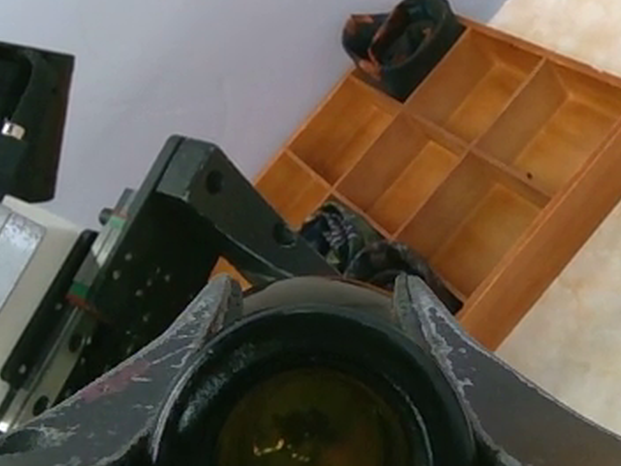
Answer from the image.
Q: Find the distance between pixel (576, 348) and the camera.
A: 45.9 cm
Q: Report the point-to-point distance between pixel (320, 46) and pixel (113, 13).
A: 17.7 cm
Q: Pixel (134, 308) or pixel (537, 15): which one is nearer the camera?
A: Pixel (134, 308)
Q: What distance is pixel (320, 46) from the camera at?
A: 64.2 cm
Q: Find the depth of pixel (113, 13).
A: 54.9 cm
